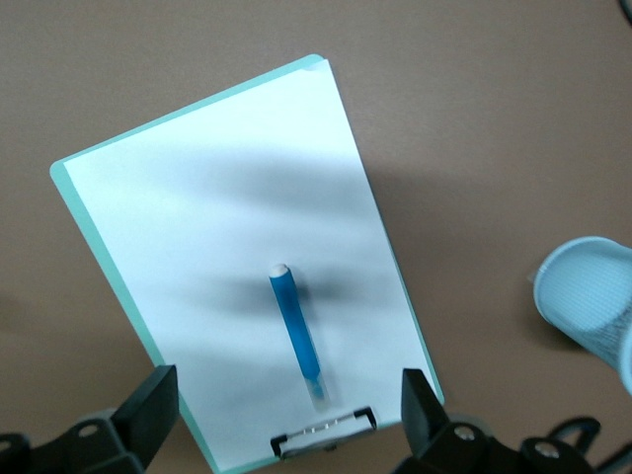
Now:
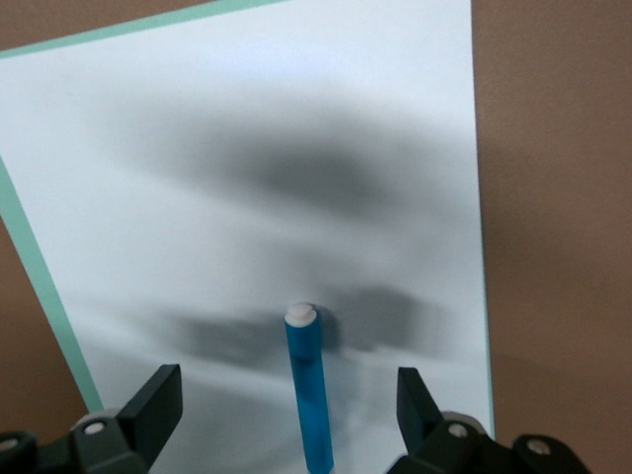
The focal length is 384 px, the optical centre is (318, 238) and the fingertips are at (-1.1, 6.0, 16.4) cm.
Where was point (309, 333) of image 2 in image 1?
[286, 281]
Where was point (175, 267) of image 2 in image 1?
[198, 255]
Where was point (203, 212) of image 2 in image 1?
[210, 218]
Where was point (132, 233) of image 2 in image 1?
[169, 240]
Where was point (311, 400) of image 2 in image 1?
[296, 324]
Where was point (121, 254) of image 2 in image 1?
[164, 254]
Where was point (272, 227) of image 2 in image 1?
[251, 220]
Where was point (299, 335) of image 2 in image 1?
[279, 282]
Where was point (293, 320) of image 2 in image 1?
[274, 274]
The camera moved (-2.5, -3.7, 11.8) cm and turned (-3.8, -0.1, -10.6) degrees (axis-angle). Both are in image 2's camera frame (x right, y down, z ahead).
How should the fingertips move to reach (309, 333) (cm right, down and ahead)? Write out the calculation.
In image 1: (286, 281)
Lens distortion: small
With the camera's turn undone = (286, 281) rotated by (3.8, 0.1, 10.6) degrees = (282, 249)
Disparity in y = 249 - 333 = -84 px
Pixels from centre = 249 - 238 = 11 px
Depth = (focal length × move down - pixels from centre × move ahead) / disparity = (384 × (-3.7) - 11 × 11.8) / (-84) = (-1420.8 - 129.8) / (-84) = -1550.6 / (-84) = 18.5 cm
Right of the camera = (x - centre x) × depth / focal length = (309 - 318) × 18.5 / 384 = -0.4 cm
Down from the camera = (y - centre y) × depth / focal length = (333 - 238) × 18.5 / 384 = 4.6 cm
From the fingertips = (right, down, depth) - fingertips = (-0.4, 4.6, 18.5) - (-1.1, 6.0, 16.4) = (0.7, -1.4, 2.1) cm
Between the fingers? no
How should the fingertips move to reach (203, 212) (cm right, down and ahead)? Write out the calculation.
In image 1: (210, 218)
Lens distortion: small
With the camera's turn undone = (210, 218) rotated by (3.8, 0.1, 10.6) degrees = (218, 173)
Disparity in y = 173 - 212 = -39 px
Pixels from centre = 173 - 238 = -65 px
Depth = (focal length × move down - pixels from centre × move ahead) / disparity = (384 × (-3.7) - (-65) × 11.8) / (-39) = (-1420.8 - (-767)) / (-39) = -653.8 / (-39) = 16.8 cm
Right of the camera = (x - centre x) × depth / focal length = (203 - 318) × 16.8 / 384 = -5.0 cm
Down from the camera = (y - centre y) × depth / focal length = (212 - 238) × 16.8 / 384 = -1.1 cm
From the fingertips = (right, down, depth) - fingertips = (-5.0, -1.1, 16.8) - (-1.1, 6.0, 16.4) = (-3.9, -7.1, 0.4) cm
Between the fingers? no
